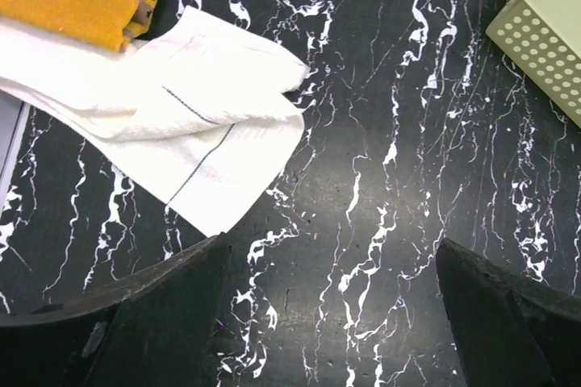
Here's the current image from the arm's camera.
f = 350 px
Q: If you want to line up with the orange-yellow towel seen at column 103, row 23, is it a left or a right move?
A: Left, that's it.
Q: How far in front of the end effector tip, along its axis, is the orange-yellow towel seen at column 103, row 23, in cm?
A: Around 23.1 cm forward.
